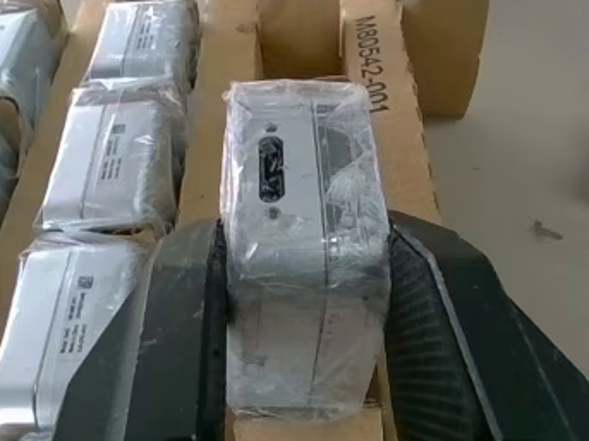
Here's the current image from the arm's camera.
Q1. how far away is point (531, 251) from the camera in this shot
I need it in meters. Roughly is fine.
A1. about 0.19 meters

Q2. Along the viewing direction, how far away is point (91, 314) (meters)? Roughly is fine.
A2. about 0.13 meters

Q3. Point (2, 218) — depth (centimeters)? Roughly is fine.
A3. about 16 centimeters

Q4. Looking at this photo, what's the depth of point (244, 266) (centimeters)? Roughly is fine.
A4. about 9 centimeters

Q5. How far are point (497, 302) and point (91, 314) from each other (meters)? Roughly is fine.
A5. about 0.08 meters

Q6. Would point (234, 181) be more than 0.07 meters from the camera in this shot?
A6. yes

